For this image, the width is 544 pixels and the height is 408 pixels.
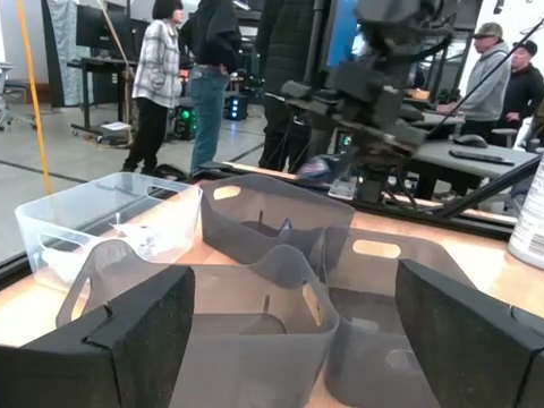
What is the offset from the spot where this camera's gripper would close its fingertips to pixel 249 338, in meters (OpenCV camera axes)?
(-0.022, 0.072, 0.142)

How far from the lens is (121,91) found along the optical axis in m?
4.382

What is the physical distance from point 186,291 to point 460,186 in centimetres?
115.9

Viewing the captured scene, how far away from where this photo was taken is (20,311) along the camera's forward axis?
1.159 feet

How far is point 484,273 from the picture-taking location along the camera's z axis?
1.852 feet

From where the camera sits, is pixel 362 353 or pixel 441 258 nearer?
pixel 362 353

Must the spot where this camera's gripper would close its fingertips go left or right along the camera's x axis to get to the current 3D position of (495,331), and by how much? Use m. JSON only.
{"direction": "right", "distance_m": 0.034}

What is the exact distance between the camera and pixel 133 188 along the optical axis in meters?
0.537

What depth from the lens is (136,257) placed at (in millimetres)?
349

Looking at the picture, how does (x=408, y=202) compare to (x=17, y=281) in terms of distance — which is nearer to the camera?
(x=17, y=281)

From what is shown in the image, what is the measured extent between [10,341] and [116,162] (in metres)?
3.627

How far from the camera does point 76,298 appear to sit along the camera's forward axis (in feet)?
0.919

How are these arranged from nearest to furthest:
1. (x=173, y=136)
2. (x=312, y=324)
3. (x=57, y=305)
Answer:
(x=312, y=324) < (x=57, y=305) < (x=173, y=136)

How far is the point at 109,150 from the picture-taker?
157.31 inches

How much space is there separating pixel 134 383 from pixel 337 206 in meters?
0.477

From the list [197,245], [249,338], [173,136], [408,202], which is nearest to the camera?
[249,338]

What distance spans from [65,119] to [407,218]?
5491 millimetres

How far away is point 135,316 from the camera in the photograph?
0.069m

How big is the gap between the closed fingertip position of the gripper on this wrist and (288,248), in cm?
25.7

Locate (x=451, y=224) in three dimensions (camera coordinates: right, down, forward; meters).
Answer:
(0.351, 0.041, 0.726)

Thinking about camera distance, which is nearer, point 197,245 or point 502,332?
point 502,332

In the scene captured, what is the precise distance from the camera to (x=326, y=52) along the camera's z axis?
1.227m

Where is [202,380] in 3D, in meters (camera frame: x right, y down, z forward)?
(-0.050, 0.127, 0.261)

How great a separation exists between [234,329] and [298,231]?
5.25 inches

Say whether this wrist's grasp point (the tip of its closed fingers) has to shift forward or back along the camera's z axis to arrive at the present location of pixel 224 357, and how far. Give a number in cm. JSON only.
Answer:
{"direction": "forward", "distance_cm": 14.6}

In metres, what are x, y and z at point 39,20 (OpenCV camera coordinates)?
(-2.817, -2.215, 4.325)

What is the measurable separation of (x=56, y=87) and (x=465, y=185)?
16.171 ft
